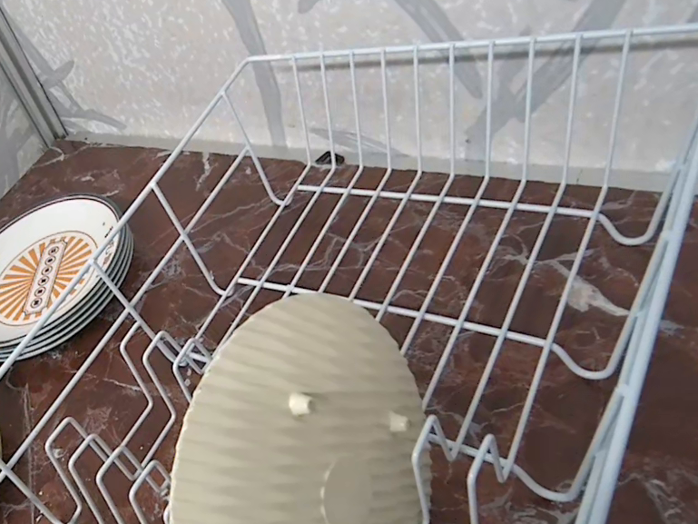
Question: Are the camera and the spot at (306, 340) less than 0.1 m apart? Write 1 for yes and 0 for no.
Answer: 0

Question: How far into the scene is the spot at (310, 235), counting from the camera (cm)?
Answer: 56.7 cm.

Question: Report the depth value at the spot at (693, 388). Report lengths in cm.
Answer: 41.6 cm.

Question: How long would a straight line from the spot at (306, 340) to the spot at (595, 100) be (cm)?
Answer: 34.4 cm.

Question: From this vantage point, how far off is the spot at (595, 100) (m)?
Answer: 0.546 m.

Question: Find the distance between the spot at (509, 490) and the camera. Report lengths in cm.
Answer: 38.7 cm.

